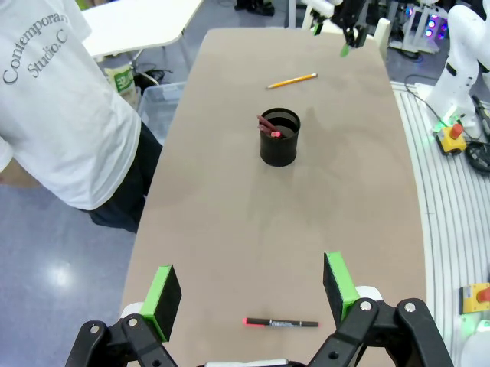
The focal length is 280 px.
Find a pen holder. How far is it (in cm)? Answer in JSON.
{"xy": [278, 151], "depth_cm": 55.0}
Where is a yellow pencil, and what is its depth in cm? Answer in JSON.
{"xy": [310, 76], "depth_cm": 72.1}
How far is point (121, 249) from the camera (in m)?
1.504
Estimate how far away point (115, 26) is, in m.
1.007
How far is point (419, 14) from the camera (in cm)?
189.8
